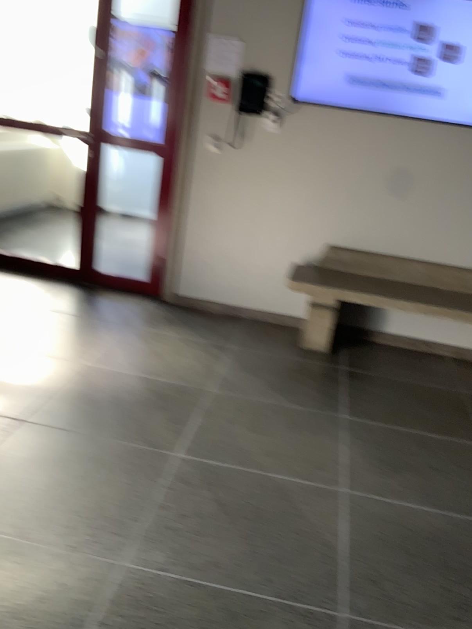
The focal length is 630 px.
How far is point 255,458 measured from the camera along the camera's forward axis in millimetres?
2669

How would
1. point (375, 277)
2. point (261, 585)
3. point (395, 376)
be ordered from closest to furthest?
point (261, 585) < point (395, 376) < point (375, 277)

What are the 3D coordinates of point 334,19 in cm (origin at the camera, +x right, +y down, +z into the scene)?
(60, -179, 381)

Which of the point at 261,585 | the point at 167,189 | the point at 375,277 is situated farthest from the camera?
the point at 167,189

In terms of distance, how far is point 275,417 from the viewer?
3.06 metres

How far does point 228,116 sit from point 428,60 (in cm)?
127

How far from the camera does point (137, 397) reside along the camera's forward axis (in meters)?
3.04

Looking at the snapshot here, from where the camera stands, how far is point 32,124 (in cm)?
451

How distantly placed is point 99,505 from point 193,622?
1.95 feet

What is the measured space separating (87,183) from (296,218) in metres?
1.56

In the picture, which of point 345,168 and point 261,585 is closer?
point 261,585

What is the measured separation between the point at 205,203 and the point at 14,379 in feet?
6.27

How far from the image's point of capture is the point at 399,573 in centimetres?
211

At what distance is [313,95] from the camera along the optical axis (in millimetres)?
3954

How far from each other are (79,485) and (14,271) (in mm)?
2703

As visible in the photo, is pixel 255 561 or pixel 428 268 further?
pixel 428 268

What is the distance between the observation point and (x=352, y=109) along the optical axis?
3.97 metres

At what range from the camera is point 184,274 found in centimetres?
450

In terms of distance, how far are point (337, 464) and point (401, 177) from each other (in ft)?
7.04

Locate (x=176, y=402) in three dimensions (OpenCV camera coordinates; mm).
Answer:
(-290, 428, 3043)

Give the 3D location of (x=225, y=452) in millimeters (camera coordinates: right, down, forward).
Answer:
(-43, 588, 2678)

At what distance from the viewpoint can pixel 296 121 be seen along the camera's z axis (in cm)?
408

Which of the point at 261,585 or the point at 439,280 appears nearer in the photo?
the point at 261,585
